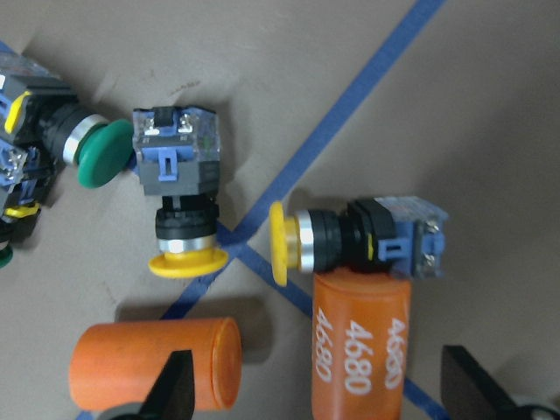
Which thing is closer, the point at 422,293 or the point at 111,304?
the point at 422,293

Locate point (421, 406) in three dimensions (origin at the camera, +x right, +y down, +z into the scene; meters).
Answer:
(0.081, 0.114, 0.236)

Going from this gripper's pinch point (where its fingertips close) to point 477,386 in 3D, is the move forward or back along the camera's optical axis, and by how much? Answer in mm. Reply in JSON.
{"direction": "back", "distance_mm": 44}

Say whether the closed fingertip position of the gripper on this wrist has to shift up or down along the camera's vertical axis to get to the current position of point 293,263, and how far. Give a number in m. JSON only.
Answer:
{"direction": "up", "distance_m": 0.034}

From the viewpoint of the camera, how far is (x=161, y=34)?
203 millimetres

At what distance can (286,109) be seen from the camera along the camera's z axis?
0.204 m

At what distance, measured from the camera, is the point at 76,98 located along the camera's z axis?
0.696ft

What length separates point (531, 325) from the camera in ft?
0.708

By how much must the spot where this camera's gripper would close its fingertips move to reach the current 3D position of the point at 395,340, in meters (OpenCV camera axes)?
(0.038, 0.000, 0.021)

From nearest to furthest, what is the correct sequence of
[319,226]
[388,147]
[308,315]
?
[319,226] → [388,147] → [308,315]

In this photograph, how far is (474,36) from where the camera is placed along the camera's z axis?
18.5 centimetres

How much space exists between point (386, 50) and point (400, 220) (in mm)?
82

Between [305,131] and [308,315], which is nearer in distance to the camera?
[305,131]

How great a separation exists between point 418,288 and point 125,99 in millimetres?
185

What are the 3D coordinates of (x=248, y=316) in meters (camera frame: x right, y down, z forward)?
(-0.019, 0.061, 0.235)

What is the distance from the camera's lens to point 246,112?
207 millimetres

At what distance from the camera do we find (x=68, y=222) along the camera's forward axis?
235 millimetres

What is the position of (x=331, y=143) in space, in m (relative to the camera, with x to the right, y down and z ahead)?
(0.025, -0.035, 0.205)

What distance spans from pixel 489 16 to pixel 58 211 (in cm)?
24.5

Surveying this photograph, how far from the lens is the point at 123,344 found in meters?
0.210

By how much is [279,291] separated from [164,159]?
9.8 cm

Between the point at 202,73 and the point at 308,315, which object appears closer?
the point at 202,73

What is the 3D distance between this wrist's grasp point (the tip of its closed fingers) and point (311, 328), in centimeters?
7.3

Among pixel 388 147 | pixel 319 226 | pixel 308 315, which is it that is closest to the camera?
pixel 319 226

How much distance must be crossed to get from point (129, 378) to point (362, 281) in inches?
5.00

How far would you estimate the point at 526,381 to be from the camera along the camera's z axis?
0.224 m
